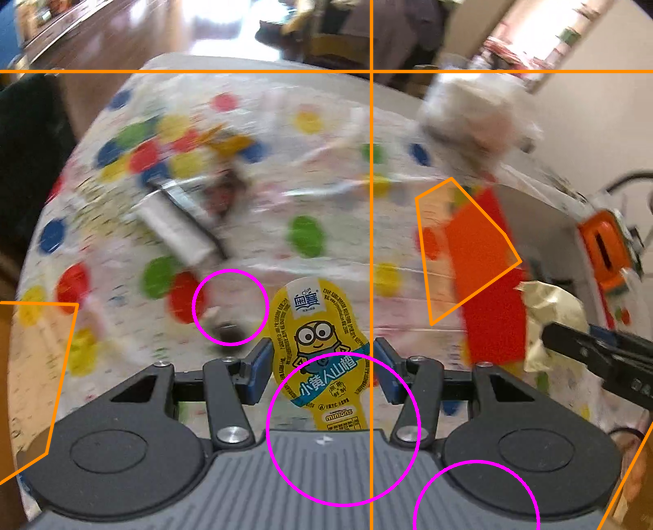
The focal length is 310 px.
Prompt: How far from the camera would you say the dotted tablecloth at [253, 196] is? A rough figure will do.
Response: 13 inches

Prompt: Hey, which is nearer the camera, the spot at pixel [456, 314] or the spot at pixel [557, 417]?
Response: The spot at pixel [557, 417]

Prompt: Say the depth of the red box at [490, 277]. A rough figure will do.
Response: 12 inches

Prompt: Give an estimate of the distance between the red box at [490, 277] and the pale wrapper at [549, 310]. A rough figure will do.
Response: 6 inches

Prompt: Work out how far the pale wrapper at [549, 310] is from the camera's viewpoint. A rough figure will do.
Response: 7 inches

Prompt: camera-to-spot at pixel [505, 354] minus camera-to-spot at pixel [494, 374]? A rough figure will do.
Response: 8 inches

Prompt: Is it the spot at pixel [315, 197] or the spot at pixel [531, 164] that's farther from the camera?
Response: The spot at pixel [531, 164]

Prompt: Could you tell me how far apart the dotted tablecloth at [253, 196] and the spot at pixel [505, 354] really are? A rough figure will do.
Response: 13 inches

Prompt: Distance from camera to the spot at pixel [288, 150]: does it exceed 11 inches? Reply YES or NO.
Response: YES

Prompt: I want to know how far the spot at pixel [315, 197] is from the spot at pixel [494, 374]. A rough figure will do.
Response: 12 inches

